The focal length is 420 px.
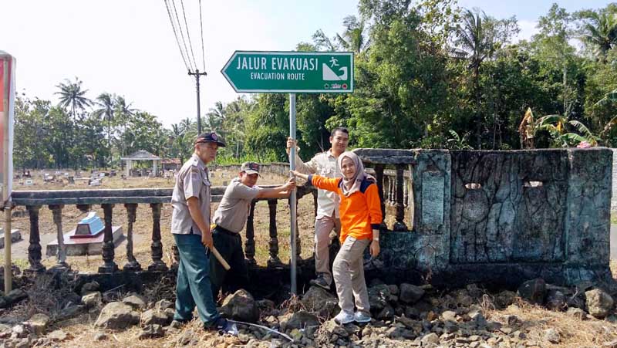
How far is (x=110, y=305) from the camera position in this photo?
3.61 metres

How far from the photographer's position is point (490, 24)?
872 inches

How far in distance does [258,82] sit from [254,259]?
1839 millimetres

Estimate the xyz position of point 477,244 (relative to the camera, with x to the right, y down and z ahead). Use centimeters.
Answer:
(174, 73, 434)

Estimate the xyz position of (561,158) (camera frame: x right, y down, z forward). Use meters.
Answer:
(2.58, -0.16, 4.29)

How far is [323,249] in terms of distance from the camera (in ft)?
13.1

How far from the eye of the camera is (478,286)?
426 cm

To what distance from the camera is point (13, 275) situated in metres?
4.26

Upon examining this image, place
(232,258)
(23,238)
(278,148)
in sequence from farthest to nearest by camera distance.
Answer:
(278,148) → (23,238) → (232,258)

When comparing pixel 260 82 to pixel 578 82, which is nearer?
pixel 260 82

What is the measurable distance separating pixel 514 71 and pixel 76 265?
72.3 feet

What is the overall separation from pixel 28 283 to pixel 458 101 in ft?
61.9

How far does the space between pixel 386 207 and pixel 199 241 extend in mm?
3895

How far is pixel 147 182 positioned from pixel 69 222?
703 inches

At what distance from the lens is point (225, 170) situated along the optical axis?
127ft

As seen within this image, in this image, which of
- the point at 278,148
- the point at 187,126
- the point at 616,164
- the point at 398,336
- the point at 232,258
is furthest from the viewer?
the point at 187,126

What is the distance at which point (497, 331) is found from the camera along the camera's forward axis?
135 inches

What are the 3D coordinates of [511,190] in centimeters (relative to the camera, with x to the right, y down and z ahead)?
(206, 16, 428)

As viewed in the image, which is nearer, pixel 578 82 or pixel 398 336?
pixel 398 336

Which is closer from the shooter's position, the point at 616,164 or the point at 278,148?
the point at 616,164

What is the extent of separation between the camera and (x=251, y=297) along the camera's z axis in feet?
11.9

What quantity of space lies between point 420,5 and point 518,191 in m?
17.8

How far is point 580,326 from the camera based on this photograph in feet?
11.4
